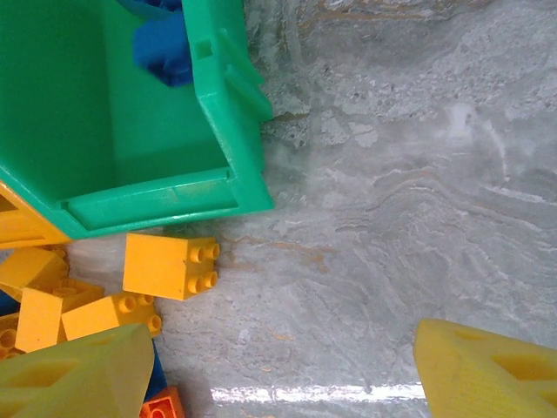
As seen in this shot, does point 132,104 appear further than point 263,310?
Yes

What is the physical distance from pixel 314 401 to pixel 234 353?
5.2 centimetres

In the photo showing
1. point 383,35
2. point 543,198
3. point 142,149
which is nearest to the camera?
point 543,198

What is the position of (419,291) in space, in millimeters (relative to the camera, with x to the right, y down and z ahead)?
(70, 41, 171)

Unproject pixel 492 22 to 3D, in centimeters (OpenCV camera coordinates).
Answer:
(10.4, -9.1, 16.4)

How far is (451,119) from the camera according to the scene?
0.552 ft

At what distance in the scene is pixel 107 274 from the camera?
8.88 inches

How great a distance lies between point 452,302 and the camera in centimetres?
16.6

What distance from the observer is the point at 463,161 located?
0.546ft

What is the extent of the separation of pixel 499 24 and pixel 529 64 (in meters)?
0.024

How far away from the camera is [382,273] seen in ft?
0.577

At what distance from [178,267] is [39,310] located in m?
0.100

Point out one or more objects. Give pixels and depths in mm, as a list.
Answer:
- yellow lego (170, 266): 176 mm
- green bin (152, 208): 171 mm

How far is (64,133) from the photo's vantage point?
18.5 centimetres

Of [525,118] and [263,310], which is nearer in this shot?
[525,118]

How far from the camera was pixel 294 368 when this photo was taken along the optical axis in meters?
0.188

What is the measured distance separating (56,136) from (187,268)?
10.0cm

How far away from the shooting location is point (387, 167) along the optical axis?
177 mm
